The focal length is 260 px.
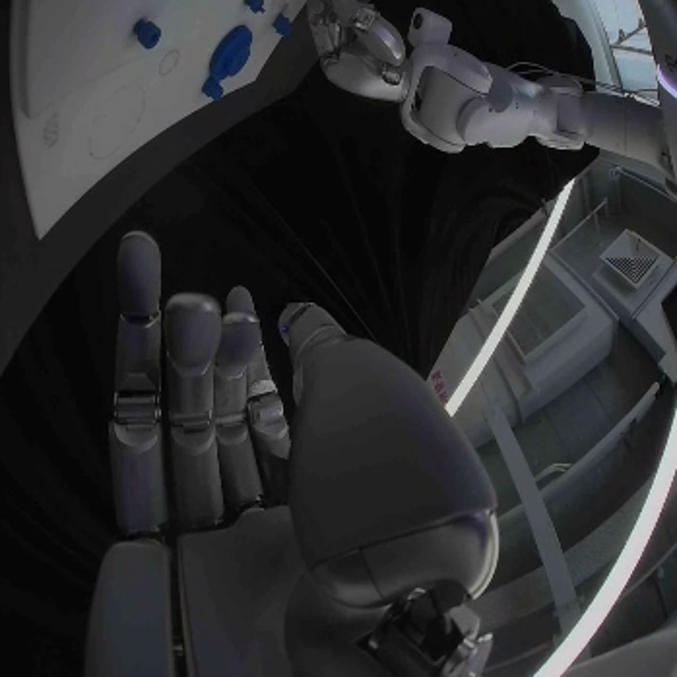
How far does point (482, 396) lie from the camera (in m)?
2.136

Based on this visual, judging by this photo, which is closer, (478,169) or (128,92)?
(128,92)

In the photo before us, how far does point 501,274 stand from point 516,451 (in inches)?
70.08

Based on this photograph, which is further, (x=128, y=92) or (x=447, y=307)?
(x=447, y=307)

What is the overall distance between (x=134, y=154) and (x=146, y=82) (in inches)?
3.69

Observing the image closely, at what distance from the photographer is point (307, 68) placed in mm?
635

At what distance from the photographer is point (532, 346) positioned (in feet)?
6.230

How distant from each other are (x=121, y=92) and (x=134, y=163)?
0.124 metres

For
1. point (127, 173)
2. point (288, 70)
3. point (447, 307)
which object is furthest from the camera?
point (447, 307)

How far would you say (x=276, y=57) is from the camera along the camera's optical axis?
36.8cm

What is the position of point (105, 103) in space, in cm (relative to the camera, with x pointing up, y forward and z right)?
(14.1, 11.3, -16.3)

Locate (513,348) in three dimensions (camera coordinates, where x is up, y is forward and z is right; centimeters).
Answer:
(-5.6, 202.7, 152.7)

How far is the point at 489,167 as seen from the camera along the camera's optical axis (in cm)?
115.6

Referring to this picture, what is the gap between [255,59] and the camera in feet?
0.992

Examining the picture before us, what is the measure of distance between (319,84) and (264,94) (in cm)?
34.9

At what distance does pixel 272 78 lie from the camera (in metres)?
0.447

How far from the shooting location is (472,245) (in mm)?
1372

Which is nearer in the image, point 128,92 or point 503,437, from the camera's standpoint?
point 128,92

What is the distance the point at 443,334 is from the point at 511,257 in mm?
2028

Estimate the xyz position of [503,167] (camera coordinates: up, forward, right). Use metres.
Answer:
(0.727, 1.159, 0.897)

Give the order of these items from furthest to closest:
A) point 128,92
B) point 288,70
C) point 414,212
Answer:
point 414,212, point 288,70, point 128,92

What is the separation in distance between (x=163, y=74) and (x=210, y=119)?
0.216m

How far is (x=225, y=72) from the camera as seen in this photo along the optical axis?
225 millimetres
